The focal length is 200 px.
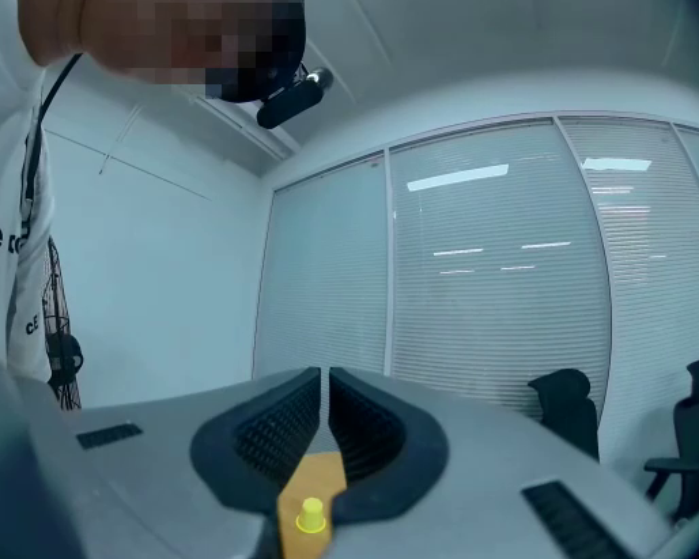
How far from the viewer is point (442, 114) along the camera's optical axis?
106.0cm

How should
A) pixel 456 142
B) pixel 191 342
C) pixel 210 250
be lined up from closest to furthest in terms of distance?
pixel 456 142 < pixel 191 342 < pixel 210 250

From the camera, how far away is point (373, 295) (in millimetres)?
1139

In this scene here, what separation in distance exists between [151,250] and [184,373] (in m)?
0.918

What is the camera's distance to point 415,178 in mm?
1108

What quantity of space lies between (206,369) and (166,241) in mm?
1013

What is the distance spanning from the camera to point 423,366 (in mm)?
959

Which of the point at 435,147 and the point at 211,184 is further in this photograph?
the point at 211,184

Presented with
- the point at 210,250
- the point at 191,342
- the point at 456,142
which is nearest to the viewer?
the point at 456,142

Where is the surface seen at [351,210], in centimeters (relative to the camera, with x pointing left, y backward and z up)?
(-1.9, -129.3, 45.3)

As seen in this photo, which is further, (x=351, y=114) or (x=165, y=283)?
(x=351, y=114)

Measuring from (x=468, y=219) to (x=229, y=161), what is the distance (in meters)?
2.002

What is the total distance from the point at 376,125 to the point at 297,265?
3.961ft

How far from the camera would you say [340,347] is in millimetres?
1182

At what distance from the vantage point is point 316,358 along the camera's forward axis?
4.095 ft

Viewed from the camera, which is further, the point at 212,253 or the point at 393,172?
the point at 212,253

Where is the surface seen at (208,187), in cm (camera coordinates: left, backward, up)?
(117.9, -138.2, 78.0)

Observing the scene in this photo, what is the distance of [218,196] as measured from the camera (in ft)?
4.782

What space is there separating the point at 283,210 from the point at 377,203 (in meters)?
0.844

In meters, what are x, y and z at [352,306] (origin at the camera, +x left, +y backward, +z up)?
(-0.021, -1.189, -0.159)

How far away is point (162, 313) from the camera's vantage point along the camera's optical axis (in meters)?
1.067

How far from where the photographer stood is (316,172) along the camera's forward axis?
1.465 metres

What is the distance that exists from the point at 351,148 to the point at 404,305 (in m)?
1.175
